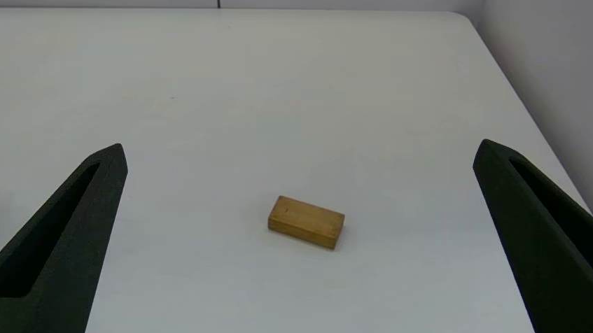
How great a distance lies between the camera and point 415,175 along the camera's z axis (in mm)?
437

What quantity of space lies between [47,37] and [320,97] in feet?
1.258

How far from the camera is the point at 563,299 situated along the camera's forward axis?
3.43 inches

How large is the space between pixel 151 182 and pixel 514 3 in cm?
48.7

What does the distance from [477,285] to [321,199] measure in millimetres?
141

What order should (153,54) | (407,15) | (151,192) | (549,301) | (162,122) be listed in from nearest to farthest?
(549,301) < (151,192) < (162,122) < (153,54) < (407,15)

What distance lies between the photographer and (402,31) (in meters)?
0.650

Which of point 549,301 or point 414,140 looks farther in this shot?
point 414,140

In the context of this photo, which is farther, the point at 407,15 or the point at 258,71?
the point at 407,15

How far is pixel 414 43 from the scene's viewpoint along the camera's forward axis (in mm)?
625

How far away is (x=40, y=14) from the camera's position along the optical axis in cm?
63.6

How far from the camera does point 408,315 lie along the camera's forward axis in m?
0.332

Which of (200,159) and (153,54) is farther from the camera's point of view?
(153,54)

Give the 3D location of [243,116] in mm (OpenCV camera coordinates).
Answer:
(-58, -54, 486)

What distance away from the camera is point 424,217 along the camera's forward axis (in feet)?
1.313

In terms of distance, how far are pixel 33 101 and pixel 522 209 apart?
520 mm

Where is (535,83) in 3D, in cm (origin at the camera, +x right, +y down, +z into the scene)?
(26.2, -9.2, 52.2)

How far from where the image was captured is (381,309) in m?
0.332

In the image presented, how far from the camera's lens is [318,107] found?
50.5cm

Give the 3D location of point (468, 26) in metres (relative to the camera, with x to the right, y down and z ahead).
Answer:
(0.245, -0.201, 0.674)

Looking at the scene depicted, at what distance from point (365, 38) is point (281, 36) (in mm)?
113

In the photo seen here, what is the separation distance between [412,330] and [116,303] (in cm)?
21.2

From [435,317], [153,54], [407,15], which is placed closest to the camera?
[435,317]
